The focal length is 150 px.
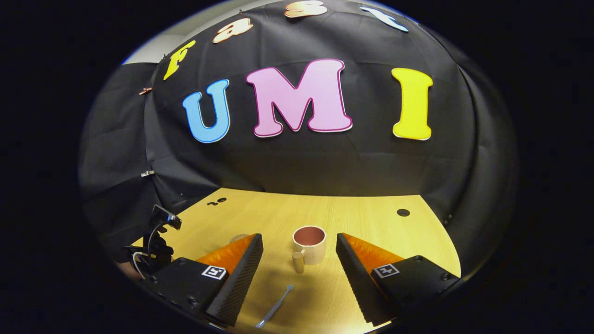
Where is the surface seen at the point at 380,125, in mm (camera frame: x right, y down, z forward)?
(284, -177, 433)

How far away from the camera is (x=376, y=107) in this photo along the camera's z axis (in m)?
0.408

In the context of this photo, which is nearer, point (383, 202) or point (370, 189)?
point (383, 202)

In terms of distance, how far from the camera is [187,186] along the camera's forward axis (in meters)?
0.767

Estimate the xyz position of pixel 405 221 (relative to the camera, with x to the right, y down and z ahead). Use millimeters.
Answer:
(355, 189, 366)

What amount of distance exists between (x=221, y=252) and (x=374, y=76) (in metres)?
0.603

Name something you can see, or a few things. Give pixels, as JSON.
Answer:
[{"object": "cup", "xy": [309, 245]}, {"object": "toothbrush", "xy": [276, 306]}]

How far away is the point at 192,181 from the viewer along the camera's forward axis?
0.769 m

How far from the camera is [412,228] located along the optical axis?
32.8 cm

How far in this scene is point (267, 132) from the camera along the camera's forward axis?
53.5 cm

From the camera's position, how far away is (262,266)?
300 mm

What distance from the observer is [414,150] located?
1.416 feet

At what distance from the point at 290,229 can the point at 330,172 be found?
0.942 ft

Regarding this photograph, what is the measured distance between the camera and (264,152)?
59.1 centimetres

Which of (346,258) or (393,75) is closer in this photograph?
(346,258)

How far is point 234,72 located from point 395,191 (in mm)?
878

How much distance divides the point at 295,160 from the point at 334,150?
0.508ft

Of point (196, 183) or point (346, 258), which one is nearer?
point (346, 258)
